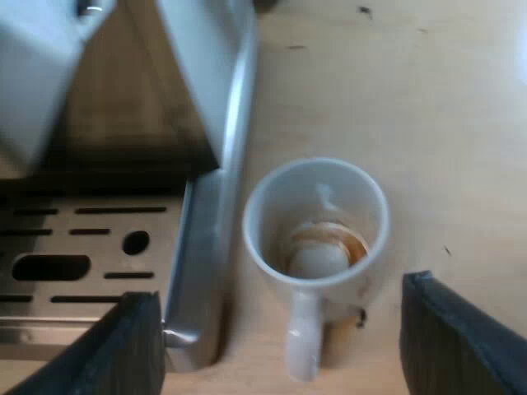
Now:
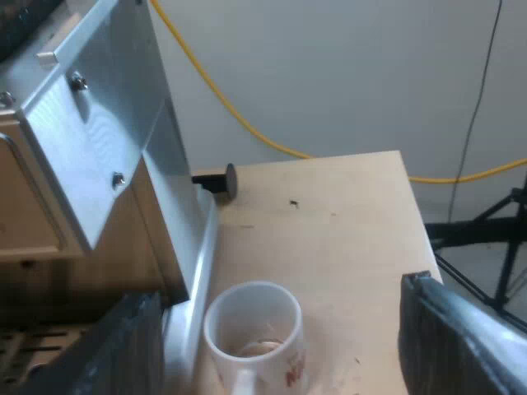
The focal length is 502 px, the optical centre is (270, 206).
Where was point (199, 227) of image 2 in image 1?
[232, 51]
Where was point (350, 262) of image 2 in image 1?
[444, 106]
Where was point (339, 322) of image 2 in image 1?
[425, 197]
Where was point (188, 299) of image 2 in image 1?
[217, 166]
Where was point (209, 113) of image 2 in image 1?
out of view
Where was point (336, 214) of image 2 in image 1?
[426, 30]
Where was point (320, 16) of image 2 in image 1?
out of view
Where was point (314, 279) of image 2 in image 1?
[391, 131]
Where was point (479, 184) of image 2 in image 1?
out of view
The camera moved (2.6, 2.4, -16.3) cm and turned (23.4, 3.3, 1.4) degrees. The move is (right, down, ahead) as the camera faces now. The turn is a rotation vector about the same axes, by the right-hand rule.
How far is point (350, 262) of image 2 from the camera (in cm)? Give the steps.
In image 1: (444, 106)
Lens distortion: small
Corrected for the turn = (444, 106) rotated by (-23.4, -3.3, -1.4) degrees = (412, 310)
Parallax in x = 412 - 350 = 62 px
Pixels from centre = 412 - 270 = 142 px
Depth = (focal length · move right - pixels from centre · move ahead) / parallax = (502 · 2.6 - 142 · (-16.3)) / 62 = (1305.2 - (-2314.6)) / 62 = 3619.8 / 62 = 58.4 cm
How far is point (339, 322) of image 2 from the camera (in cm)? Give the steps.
In image 1: (425, 197)
Lens distortion: small
Corrected for the turn = (425, 197) rotated by (-23.4, -3.3, -1.4) degrees = (407, 407)
Parallax in y = 407 - 322 = 85 px
Pixels from centre = 407 - 206 = 201 px
Depth = (focal length · move down - pixels from centre · move ahead) / parallax = (502 · 2.4 - 201 · (-16.3)) / 85 = (1204.8 - (-3276.3)) / 85 = 4481.1 / 85 = 52.7 cm
